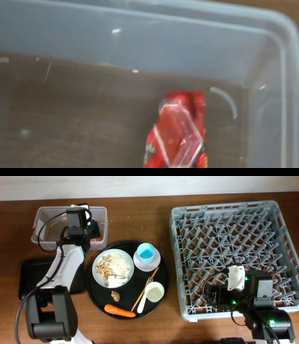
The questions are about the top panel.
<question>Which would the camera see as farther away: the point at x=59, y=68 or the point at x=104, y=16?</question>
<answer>The point at x=59, y=68</answer>
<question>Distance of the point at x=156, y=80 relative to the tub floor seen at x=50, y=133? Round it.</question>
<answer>11 cm</answer>
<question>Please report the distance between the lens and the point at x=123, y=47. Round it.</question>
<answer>26 cm</answer>
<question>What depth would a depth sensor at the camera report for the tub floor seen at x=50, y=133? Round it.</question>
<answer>26 cm</answer>
